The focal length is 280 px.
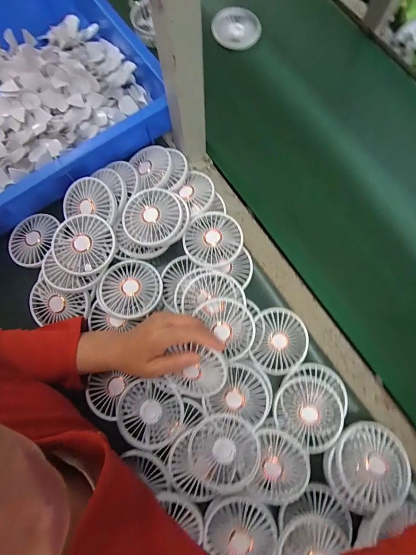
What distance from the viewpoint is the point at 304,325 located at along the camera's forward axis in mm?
407

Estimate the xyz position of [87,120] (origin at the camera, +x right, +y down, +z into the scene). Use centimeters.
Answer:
(-18.7, -24.4, 44.1)

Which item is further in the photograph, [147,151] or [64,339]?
[147,151]

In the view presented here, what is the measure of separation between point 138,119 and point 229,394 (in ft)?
1.33

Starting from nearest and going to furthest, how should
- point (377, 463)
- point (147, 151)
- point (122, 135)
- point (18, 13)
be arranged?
1. point (377, 463)
2. point (122, 135)
3. point (147, 151)
4. point (18, 13)

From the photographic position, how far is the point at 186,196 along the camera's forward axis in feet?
1.46

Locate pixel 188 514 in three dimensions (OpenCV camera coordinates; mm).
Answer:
(-23, 289, 346)

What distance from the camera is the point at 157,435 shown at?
14.99 inches

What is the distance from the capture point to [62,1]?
0.52 meters

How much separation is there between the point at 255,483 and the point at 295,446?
0.230 feet

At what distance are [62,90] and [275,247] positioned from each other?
0.42m

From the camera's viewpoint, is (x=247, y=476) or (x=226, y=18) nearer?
(x=247, y=476)

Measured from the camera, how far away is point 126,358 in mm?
343

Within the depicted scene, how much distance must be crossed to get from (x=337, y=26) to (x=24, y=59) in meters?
0.58

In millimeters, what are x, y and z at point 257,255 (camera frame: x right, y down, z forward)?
(79, -35, 448)

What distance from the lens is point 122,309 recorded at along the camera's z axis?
40.2 centimetres

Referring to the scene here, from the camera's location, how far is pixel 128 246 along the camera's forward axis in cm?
42.5

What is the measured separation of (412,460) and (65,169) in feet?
2.01

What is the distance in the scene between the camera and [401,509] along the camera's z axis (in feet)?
1.05

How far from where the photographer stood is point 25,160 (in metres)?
0.44

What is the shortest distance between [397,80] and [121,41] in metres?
0.51

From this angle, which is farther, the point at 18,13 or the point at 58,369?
the point at 18,13

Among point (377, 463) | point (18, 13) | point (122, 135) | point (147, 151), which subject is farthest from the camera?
point (18, 13)
